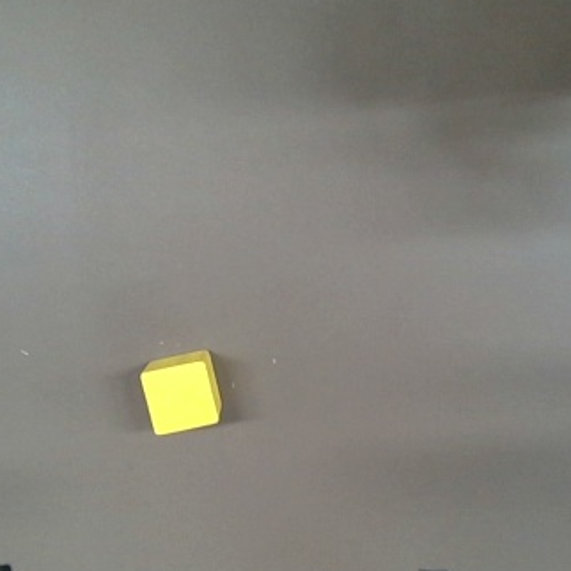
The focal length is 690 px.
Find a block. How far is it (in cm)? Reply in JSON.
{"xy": [181, 396], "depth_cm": 50.7}
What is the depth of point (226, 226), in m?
0.537
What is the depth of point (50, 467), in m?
0.568
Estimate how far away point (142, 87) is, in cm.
52.0
